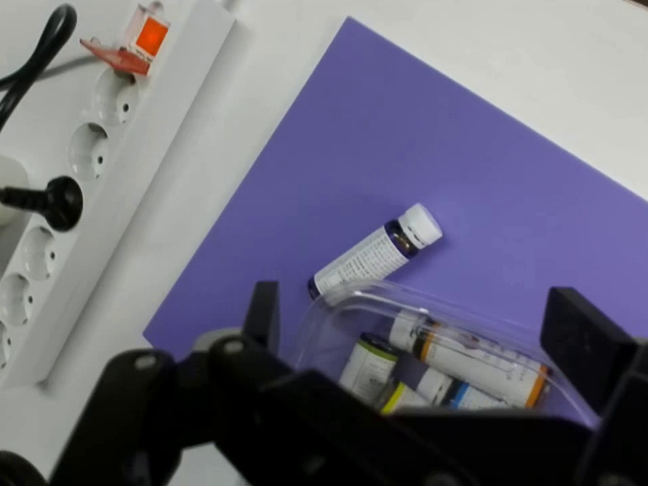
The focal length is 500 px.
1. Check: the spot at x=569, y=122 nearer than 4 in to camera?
No
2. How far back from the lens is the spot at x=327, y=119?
Approximately 12.2 in
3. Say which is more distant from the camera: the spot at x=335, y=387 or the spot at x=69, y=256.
The spot at x=69, y=256
